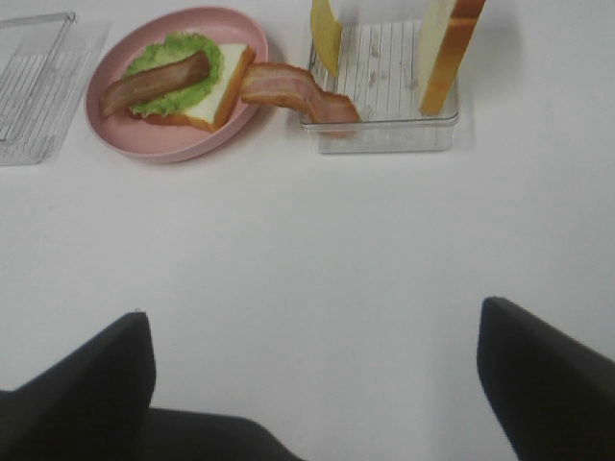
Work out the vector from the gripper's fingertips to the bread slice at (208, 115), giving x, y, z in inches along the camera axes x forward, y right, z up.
(13.6, -3.8, 4.9)
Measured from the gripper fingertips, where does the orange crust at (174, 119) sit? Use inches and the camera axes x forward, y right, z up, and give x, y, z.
(14.3, -5.3, 4.9)
